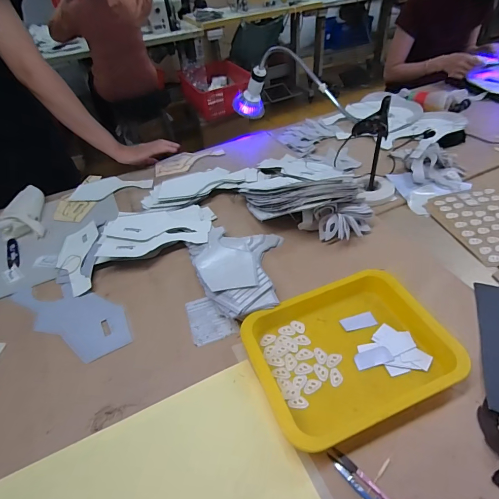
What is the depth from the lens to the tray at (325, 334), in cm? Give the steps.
Opposite edges: (279, 426), (455, 338)
True size parallel to the image plane ≈ 27.9 cm
Size in the image = √((455 − 279)² + (426 − 338)²) = 197 px
Focal length ≈ 330 px
Depth = focal length × true size / size in the image = 330 × 27.9 / 197 = 46.7 cm
